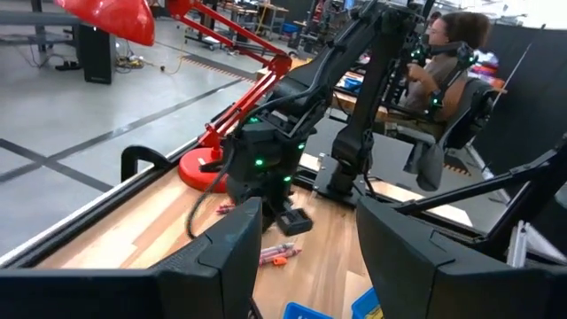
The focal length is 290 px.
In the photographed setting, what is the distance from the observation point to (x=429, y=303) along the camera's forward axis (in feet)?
0.205

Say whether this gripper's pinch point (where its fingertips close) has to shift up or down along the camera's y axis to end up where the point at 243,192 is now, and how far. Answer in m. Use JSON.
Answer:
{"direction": "down", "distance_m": 0.026}

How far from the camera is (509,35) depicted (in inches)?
151.98

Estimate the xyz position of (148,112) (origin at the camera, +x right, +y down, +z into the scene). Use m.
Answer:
(-1.400, -0.509, 2.920)

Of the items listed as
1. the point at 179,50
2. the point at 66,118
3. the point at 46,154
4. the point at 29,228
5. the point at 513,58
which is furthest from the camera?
the point at 179,50

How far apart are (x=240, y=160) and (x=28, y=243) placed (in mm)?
311

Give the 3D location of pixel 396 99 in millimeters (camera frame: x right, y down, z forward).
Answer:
(680, -380, 1749)

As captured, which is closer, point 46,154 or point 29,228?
point 29,228

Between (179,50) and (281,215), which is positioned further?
(179,50)

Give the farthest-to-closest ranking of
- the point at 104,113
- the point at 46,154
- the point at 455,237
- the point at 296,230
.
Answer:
1. the point at 104,113
2. the point at 46,154
3. the point at 455,237
4. the point at 296,230

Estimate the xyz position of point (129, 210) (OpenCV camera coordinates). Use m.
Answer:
(-0.271, 0.085, 0.497)

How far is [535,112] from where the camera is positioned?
3.106 metres

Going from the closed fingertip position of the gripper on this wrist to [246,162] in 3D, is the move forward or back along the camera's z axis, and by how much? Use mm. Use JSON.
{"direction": "forward", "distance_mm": 266}

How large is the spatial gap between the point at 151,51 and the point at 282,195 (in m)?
5.402

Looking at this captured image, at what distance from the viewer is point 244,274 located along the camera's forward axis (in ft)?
0.258

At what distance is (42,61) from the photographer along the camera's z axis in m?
3.338

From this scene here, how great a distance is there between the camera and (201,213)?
536 millimetres

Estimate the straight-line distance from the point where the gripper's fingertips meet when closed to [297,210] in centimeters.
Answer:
36.6

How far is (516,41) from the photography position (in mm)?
3711

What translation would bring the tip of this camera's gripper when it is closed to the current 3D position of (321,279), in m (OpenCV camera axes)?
(0.049, 0.176, 0.364)

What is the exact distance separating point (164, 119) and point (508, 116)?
4.004 metres

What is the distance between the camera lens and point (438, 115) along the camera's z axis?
1688 millimetres

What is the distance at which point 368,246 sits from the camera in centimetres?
9.4

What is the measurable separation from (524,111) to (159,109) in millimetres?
4093

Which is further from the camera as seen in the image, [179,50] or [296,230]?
[179,50]

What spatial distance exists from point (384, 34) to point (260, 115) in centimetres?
27.6

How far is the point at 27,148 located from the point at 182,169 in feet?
6.812
